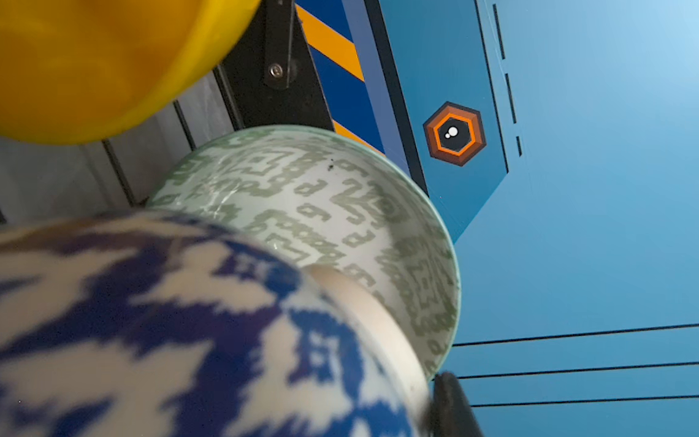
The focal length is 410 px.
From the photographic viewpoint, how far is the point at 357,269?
0.663ft

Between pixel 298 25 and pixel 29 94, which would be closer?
pixel 29 94

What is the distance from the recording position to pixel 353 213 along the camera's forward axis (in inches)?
7.59

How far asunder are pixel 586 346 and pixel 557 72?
22.6 cm

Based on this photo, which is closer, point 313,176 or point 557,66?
point 313,176

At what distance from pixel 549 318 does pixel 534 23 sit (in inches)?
9.04

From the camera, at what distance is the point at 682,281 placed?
0.985ft

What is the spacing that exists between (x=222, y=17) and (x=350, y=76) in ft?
0.760

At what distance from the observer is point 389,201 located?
17.5 centimetres

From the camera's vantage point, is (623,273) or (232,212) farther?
(623,273)

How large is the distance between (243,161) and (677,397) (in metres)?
0.410

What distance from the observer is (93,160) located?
6.35 inches

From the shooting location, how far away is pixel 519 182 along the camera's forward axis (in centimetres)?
30.2

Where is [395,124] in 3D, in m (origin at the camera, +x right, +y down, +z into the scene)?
(0.036, -0.069, 0.309)

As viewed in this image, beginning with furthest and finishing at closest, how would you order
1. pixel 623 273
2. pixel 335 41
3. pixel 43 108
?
pixel 623 273 → pixel 335 41 → pixel 43 108

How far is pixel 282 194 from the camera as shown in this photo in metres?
0.192

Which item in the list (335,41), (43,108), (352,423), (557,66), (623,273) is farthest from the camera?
(623,273)

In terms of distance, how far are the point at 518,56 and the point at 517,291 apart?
0.606ft

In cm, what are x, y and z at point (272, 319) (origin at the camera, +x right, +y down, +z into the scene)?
(-0.9, 1.2, 5.6)

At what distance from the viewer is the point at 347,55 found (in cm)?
29.4

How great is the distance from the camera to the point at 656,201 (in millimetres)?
279

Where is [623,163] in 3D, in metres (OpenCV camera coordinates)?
(0.196, -0.036, 0.273)

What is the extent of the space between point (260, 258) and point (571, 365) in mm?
385
